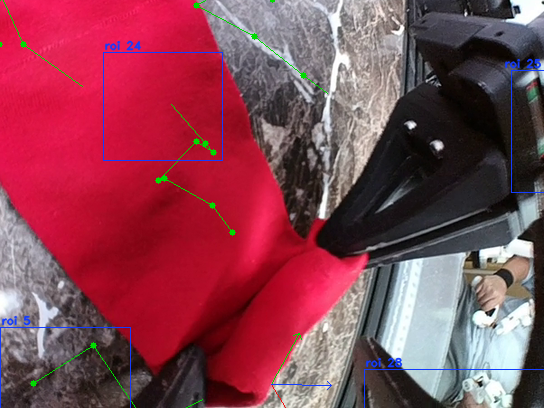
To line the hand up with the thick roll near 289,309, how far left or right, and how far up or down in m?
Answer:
right: 0.004 m, then up: 0.008 m
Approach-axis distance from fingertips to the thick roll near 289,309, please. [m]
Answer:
approx. 0.013 m
